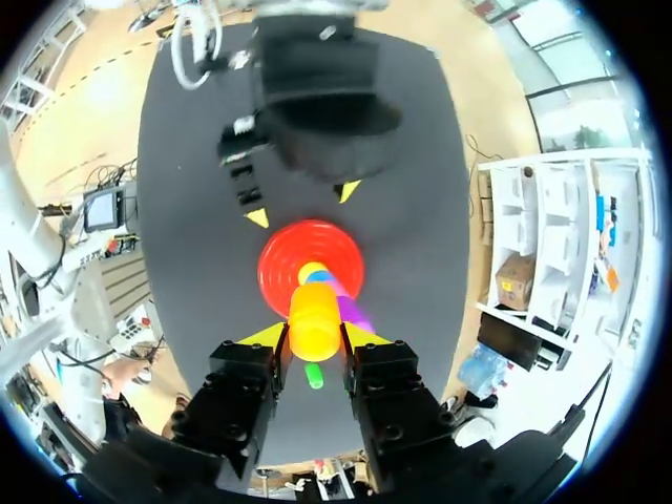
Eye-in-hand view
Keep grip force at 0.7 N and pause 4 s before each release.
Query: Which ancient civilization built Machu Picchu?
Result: The Inca built Machu Picchu in the 15th century.
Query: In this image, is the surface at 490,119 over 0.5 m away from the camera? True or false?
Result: true
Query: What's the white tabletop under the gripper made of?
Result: The tabletop is dark grey, not white, and I can't tell its material from the photo.
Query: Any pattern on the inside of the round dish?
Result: Concentric rings
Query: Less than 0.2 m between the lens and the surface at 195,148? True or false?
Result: false
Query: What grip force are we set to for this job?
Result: Grip force is set to 0.7 N.
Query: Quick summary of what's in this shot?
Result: A fisheye view of a gripper holding a yellow-orange cylinder over a red round dish on a dark table, with another gripper opposite and shelves off to the right.
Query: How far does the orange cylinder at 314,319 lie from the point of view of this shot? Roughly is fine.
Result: 0.10 m
